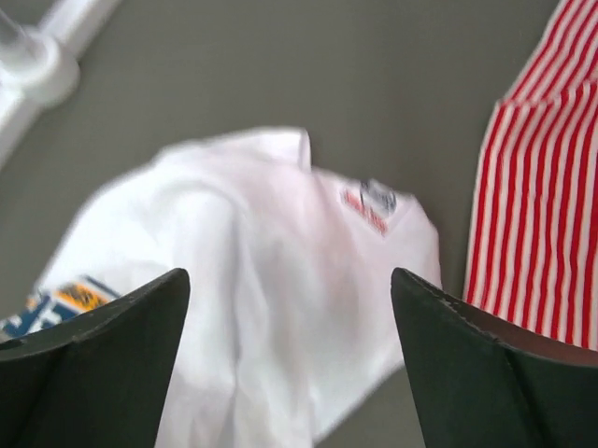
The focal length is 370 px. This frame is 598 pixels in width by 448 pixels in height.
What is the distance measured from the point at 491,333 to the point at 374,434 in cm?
16.6

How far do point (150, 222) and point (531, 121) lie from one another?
26.5cm

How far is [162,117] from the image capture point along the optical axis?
0.297 meters

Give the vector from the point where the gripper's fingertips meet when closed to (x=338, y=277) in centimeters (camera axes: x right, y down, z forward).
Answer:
(2.4, 0.6, 4.2)

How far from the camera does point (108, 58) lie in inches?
12.62

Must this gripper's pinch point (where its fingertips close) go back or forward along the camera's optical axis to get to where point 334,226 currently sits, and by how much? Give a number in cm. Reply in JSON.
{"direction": "forward", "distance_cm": 4.5}

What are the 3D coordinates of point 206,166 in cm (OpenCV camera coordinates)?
(-4.9, -3.2, 19.2)

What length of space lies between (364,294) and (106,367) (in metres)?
0.139

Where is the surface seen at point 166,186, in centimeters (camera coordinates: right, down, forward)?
(-7.3, -2.3, 20.3)

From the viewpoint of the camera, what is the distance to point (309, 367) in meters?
0.207

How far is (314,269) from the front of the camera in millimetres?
186

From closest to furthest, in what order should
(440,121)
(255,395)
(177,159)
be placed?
(255,395), (177,159), (440,121)

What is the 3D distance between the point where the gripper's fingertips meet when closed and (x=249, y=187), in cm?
5.6

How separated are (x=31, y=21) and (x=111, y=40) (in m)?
0.088

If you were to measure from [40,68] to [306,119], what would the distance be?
0.216 meters

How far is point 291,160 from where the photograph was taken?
255mm

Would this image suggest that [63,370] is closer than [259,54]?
Yes

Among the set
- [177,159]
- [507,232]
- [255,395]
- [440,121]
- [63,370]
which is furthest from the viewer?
[440,121]

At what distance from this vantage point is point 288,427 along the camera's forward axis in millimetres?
186

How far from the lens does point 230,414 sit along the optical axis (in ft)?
0.589

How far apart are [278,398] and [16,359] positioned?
15.6cm

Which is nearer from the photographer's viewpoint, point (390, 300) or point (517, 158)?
point (390, 300)

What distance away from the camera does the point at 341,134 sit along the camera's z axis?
0.280m

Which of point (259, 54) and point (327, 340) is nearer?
point (327, 340)

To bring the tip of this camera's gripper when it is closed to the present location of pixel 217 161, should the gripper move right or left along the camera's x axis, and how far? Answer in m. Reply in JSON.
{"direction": "left", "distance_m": 0.039}

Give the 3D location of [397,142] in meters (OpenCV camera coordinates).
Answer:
(0.074, -0.064, 0.275)

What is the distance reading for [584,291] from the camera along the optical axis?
230 millimetres
